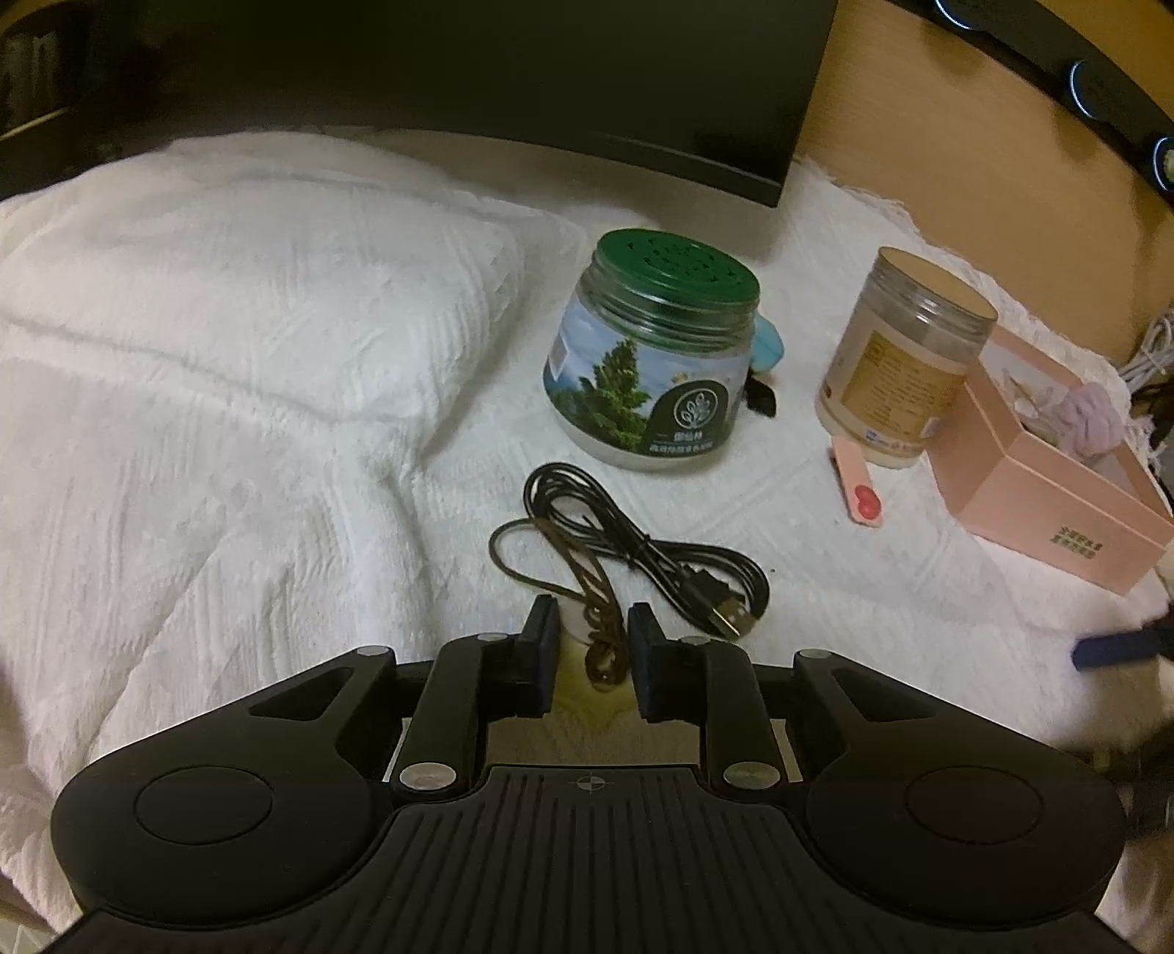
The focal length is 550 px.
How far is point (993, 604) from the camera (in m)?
0.216
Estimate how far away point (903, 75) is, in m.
0.320
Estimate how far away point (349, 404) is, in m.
0.206
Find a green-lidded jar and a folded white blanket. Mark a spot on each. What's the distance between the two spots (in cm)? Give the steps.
Green-lidded jar: at (650, 360), depth ≈ 19.3 cm
Folded white blanket: at (243, 293), depth ≈ 22.1 cm
Difference in the image plane ≈ 20.1 cm
Depth difference = 22.1 − 19.3 = 2.8 cm
Distance = √(difference in the image plane² + depth difference²) = √(20.1² + 2.8²) = 20.3 cm
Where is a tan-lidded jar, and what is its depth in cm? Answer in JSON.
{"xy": [899, 352], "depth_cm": 23.9}
